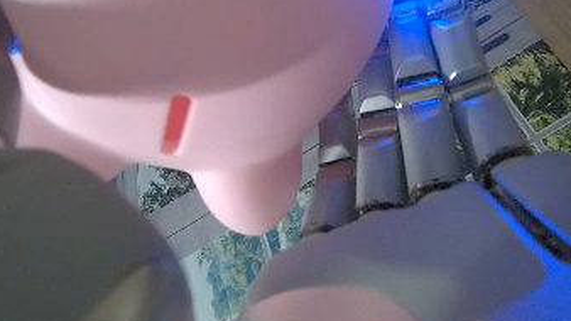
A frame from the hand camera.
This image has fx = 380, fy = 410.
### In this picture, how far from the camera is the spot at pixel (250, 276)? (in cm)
57.1 centimetres

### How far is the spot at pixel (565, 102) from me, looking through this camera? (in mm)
436 millimetres

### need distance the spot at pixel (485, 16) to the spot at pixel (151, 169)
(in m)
0.622 metres

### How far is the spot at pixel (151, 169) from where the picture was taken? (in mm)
742 millimetres

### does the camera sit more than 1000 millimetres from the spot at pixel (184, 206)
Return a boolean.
false

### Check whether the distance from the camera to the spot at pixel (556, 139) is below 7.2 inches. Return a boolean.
false

